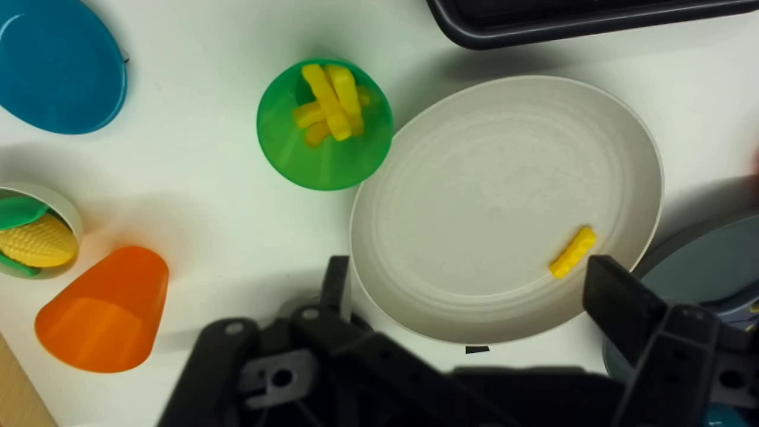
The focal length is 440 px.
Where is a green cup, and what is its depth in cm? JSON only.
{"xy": [323, 166], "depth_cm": 28.6}
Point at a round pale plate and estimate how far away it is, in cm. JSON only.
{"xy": [486, 190], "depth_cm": 35.9}
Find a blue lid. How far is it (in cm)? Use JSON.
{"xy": [59, 64], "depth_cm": 28.8}
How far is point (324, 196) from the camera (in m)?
0.36
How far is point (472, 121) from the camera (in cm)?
32.8
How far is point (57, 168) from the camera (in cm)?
32.9
